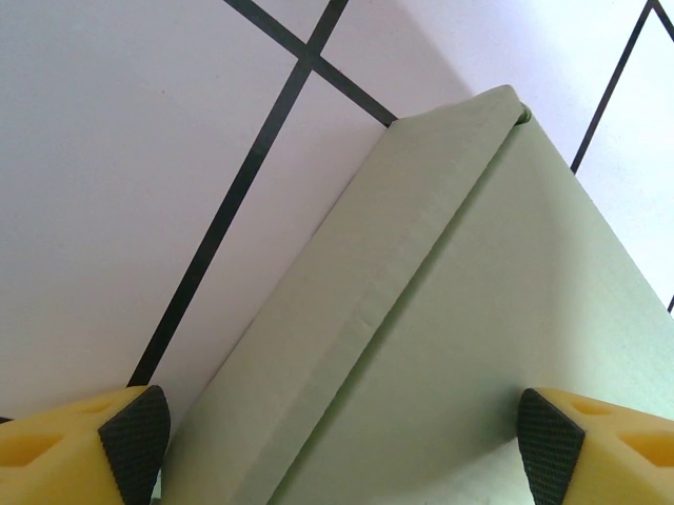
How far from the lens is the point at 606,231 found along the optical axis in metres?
0.095

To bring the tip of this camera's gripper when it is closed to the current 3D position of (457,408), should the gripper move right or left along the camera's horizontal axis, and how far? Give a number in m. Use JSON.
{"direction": "right", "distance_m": 0.023}

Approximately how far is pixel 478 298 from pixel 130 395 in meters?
0.073

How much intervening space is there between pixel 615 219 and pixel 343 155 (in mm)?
122

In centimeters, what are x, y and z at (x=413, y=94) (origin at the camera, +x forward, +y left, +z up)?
(11.3, -2.1, 4.4)

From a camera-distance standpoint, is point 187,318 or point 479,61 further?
point 479,61

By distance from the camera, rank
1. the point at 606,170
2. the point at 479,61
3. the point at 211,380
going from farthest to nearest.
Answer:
the point at 606,170 > the point at 479,61 > the point at 211,380

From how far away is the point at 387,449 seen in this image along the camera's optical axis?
76 millimetres

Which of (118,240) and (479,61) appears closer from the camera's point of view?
(118,240)

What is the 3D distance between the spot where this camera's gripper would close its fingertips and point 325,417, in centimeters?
2.6

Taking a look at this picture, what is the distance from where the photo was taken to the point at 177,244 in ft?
0.301

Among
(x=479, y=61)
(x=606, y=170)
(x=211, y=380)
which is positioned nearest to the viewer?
(x=211, y=380)

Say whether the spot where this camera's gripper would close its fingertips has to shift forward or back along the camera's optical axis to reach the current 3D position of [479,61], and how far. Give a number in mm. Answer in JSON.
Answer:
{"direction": "forward", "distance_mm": 27}

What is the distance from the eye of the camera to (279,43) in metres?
0.095

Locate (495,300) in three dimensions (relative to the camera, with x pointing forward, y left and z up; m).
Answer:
(0.083, -0.032, -0.009)

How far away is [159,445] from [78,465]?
0.094 ft

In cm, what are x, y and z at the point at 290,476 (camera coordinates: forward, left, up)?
(6.7, 0.7, -3.6)

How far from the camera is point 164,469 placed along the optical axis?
9.1cm

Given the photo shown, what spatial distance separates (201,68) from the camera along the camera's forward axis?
8.8 cm

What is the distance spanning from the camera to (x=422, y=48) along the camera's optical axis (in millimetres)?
112

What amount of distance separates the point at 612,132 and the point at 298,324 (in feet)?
0.474

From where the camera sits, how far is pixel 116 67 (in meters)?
0.081

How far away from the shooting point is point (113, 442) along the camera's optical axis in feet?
0.241

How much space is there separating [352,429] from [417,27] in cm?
10.0

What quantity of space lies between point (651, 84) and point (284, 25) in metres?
0.149

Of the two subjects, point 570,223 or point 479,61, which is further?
point 479,61

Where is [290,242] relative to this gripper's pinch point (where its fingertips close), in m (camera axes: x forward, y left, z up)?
(0.010, 0.013, 0.037)
